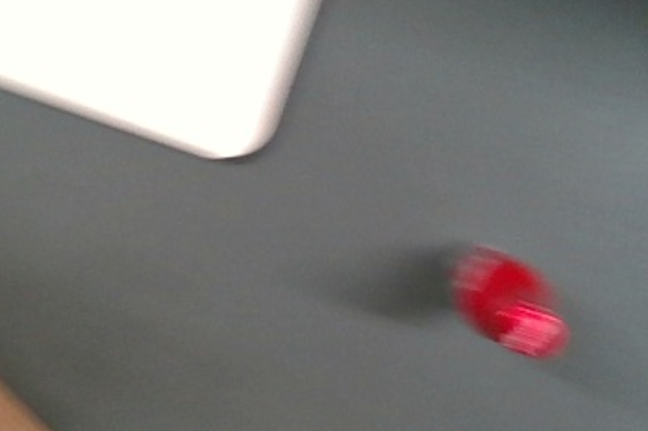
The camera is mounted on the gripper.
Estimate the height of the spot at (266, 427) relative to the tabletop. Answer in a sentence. Its height is 0.0 centimeters.
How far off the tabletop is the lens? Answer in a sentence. The camera is at 56.1 centimeters.
